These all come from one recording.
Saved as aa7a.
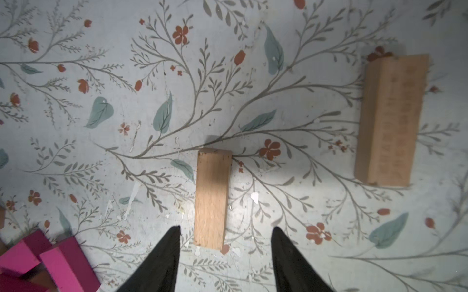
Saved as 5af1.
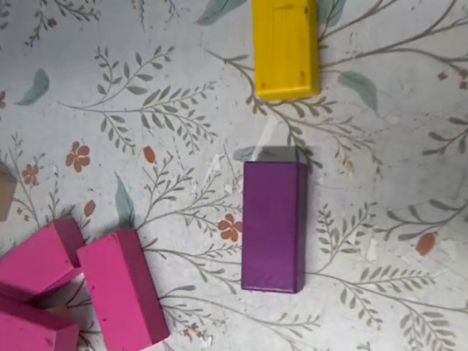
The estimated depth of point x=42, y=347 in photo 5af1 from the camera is 0.242 m.
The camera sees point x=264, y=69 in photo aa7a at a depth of 0.120 m.
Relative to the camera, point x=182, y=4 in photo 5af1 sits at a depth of 0.247 m.
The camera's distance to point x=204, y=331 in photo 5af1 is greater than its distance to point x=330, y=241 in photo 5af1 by 0.031 m.
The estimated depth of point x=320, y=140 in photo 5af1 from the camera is 0.206 m.
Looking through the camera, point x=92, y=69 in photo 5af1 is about 0.274 m away.
